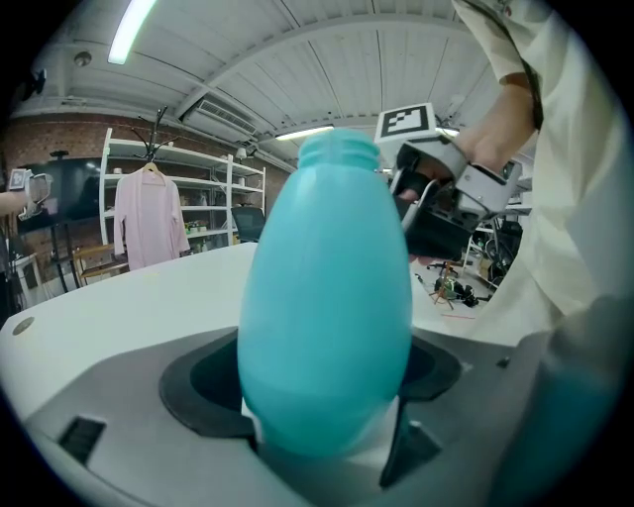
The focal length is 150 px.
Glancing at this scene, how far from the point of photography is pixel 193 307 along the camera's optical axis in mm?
171

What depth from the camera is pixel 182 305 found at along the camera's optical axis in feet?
0.552

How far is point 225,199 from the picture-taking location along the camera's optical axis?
268.1 centimetres

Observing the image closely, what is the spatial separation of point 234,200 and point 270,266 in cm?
372.1

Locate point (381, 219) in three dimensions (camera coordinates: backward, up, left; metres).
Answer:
(-0.063, 0.016, -0.030)

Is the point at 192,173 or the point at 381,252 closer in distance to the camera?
the point at 381,252

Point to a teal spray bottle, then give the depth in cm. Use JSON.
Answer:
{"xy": [326, 318], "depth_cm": 5.1}

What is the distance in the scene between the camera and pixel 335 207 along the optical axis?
2.37 inches

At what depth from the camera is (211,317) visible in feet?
0.527

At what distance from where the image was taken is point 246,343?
0.210 ft

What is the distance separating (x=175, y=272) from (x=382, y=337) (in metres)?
0.390

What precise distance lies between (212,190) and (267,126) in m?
1.868

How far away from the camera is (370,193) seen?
0.065 meters

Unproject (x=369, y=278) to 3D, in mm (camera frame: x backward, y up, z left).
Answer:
(-55, -9, -20)

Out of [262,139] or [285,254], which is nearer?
[285,254]

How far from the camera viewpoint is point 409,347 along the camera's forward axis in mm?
63

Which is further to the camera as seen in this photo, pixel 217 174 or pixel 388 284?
pixel 217 174

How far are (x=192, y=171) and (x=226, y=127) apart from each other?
108.5 cm
